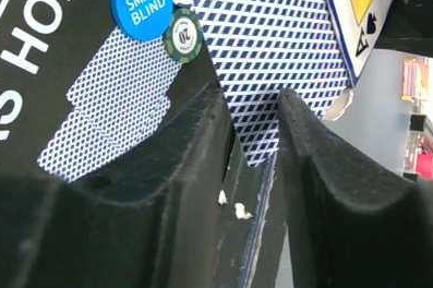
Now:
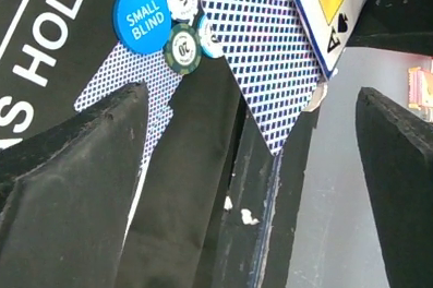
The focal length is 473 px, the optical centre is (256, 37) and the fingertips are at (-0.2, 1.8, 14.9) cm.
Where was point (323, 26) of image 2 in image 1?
[352, 27]
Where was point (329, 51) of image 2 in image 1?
[358, 55]
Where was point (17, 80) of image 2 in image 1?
[5, 66]
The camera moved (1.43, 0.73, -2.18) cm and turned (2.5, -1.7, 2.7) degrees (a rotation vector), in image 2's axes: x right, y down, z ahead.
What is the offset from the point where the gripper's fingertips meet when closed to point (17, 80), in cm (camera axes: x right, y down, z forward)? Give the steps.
Same point in image 1: (5, 66)
Lens distortion: small
Corrected for the turn = (5, 66) rotated by (-2.5, 1.7, -2.7) degrees = (24, 98)
Shift in y = 98 - 80 = 18 px
Pixels from centre = 98 - 37 = 61 px
Depth = (focal length * move down - pixels from centre * move ahead) / shift = (473 * 0.73 - 61 * (-2.18)) / 18 = (345.29 - (-132.98)) / 18 = 478.27 / 18 = 26.6 cm
Right of the camera = (x - centre x) * depth / focal length = (17 - 256) * 26.6 / 473 = -13.4 cm
Down from the camera = (y - centre y) * depth / focal length = (80 - 37) * 26.6 / 473 = 2.4 cm
From the fingertips = (right, down, depth) - fingertips = (-13.4, 2.4, 26.6) - (-0.2, 1.8, 14.9) = (-13.2, 0.6, 11.7) cm
Between the fingers? no
